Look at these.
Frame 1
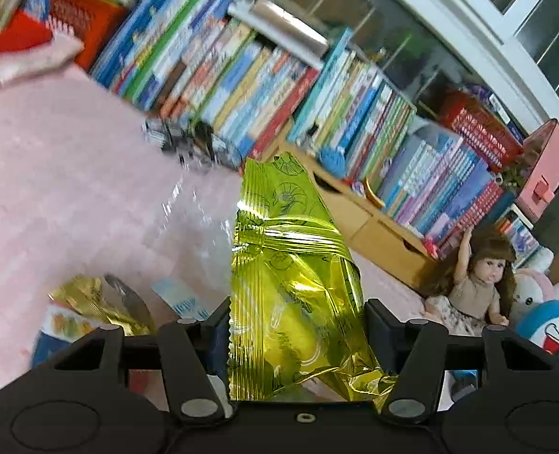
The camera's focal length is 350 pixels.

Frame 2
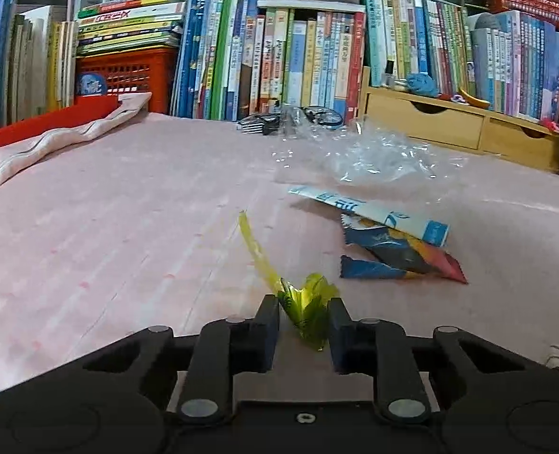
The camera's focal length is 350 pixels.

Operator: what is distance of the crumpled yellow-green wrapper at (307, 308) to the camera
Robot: around 14.2 centimeters
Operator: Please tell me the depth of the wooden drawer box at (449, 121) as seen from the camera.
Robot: around 59.7 centimeters
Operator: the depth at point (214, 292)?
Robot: around 18.6 centimeters
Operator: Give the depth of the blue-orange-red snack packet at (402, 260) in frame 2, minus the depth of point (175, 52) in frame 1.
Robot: -35.3 centimeters
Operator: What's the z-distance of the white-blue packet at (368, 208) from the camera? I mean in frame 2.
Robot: around 24.0 centimeters
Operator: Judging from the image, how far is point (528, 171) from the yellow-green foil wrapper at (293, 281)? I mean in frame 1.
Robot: around 83.4 centimeters
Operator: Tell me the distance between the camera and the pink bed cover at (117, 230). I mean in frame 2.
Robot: around 23.6 centimeters
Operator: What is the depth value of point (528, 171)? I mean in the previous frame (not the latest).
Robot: around 69.4 centimeters
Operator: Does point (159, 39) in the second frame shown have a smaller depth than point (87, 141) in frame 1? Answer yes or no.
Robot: no
